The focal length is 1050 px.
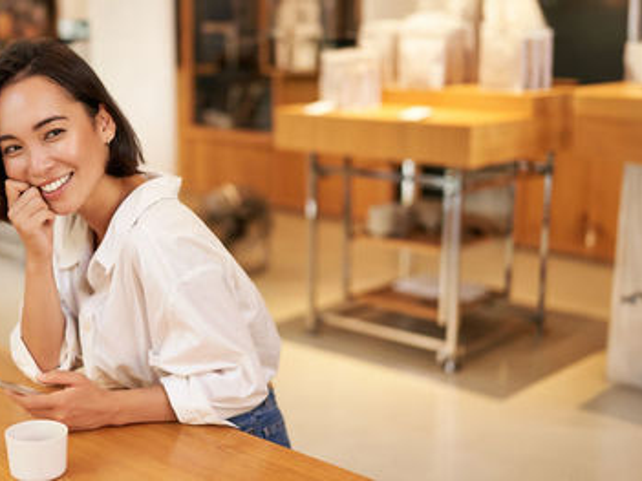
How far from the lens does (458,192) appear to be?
384 cm

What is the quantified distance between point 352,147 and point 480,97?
53 centimetres

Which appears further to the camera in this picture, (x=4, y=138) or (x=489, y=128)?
(x=489, y=128)

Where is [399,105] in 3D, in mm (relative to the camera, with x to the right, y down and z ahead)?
(313, -542, 4220)

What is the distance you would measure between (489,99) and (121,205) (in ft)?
8.60

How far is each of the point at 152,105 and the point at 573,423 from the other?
1.76m

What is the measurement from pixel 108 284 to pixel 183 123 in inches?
247

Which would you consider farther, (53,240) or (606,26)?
(606,26)

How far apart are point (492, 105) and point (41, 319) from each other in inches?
103

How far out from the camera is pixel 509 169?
14.1ft

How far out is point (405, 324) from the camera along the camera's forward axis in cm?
467

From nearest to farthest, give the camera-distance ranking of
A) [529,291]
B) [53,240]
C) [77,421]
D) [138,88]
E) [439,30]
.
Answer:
[77,421]
[53,240]
[138,88]
[439,30]
[529,291]

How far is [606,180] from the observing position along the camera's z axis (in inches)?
225

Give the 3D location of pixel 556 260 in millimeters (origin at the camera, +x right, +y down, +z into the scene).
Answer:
(1292, 111, 5853)

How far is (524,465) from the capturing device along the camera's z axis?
3.14 metres

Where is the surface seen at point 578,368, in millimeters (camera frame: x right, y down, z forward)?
(978, 487, 4060)

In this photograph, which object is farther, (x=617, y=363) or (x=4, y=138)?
(x=617, y=363)

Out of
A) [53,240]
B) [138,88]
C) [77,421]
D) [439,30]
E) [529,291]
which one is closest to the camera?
[77,421]

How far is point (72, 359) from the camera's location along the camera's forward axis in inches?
68.4

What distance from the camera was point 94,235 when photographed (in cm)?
172

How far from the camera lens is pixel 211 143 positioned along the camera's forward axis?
7615 mm

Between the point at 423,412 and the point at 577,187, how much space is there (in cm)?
266

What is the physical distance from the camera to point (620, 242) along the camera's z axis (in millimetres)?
3818
